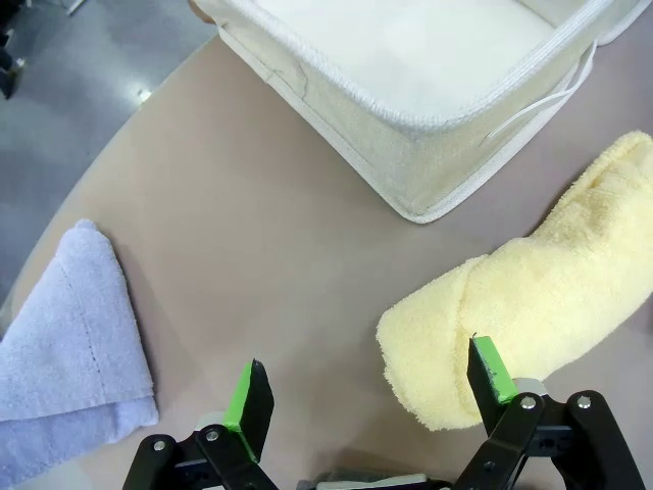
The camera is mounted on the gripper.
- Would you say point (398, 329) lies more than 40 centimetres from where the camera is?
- no
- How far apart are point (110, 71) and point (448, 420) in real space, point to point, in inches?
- around 82.7 inches
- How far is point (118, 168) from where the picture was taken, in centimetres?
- around 31.7 centimetres
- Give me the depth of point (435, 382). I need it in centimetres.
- around 16.3 centimetres
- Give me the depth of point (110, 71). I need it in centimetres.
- around 156.5 centimetres
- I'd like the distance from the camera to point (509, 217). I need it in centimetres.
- around 23.0 centimetres
